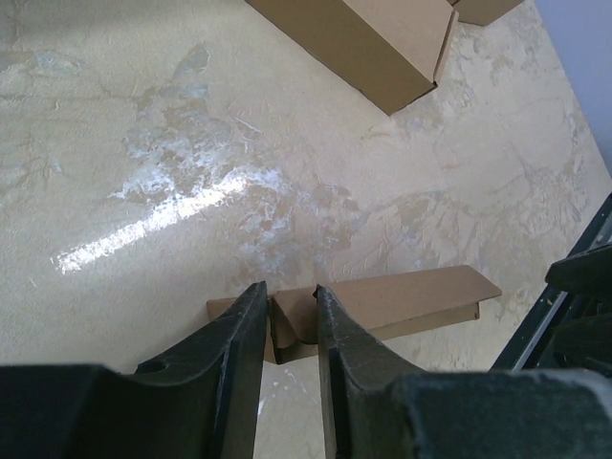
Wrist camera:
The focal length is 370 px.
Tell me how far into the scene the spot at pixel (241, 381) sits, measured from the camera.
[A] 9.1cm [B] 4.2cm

A

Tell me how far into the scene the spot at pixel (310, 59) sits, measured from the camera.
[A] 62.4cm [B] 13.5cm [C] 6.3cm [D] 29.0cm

D

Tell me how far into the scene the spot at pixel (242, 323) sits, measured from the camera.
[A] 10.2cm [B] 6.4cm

A

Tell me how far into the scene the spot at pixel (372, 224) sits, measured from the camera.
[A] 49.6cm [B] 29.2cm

B

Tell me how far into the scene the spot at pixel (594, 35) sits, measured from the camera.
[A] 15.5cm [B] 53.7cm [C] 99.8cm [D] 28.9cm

B

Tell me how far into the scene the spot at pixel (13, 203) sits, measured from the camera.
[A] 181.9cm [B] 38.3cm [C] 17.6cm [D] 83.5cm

C

